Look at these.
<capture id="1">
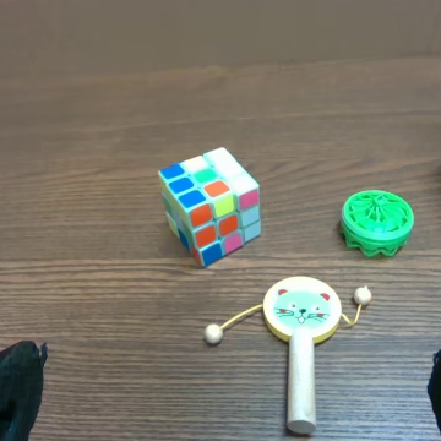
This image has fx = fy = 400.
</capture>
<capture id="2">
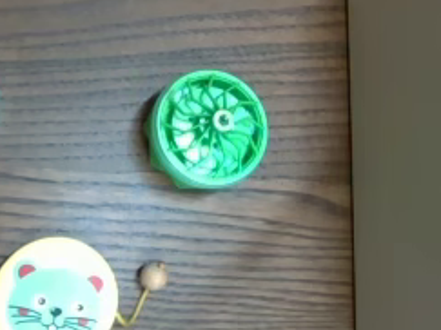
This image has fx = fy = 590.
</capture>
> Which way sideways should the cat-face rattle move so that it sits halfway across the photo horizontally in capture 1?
left
